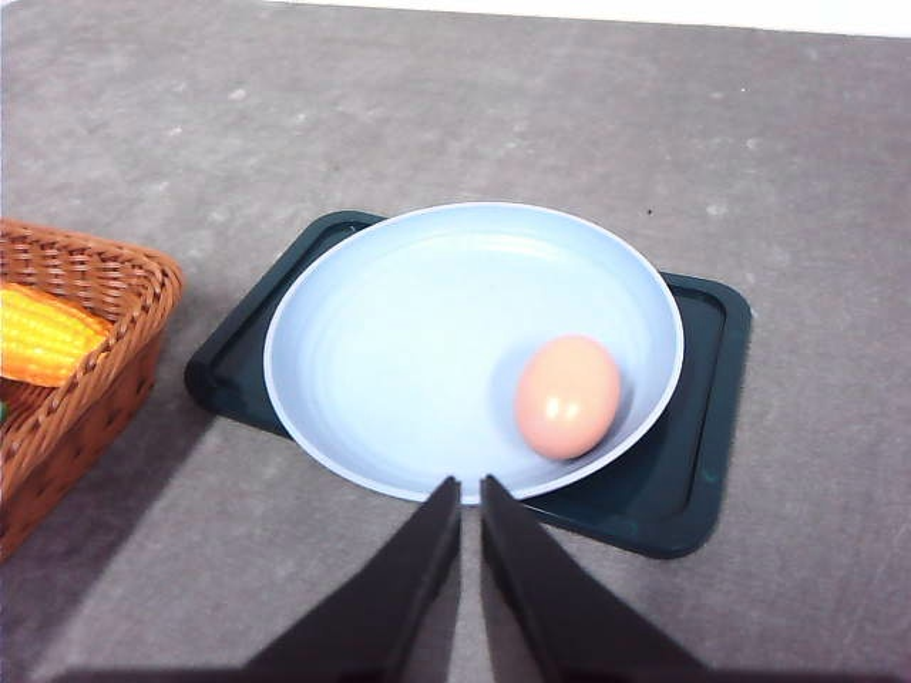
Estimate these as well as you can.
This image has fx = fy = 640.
What's the minimum gripper opening that fits around the light brown egg? Roughly is fine.
About 4 cm
Determine the distance from the light blue plate at x=413, y=327 to the woven basket at x=86, y=279. Roughly is fine.
About 17 cm
Estimate, in the real 3D scene, the distance from the flat black tray at x=698, y=470 to the light brown egg at x=567, y=397. Roughly is fine.
About 7 cm
Could you estimate how far the woven basket is from the camera? Roughly is fine.
About 33 cm
If you measured from the camera, would the flat black tray or the light blue plate be closer?
The flat black tray
Please tell me the depth of the light brown egg as seen from the camera. Roughly is fine.
About 26 cm
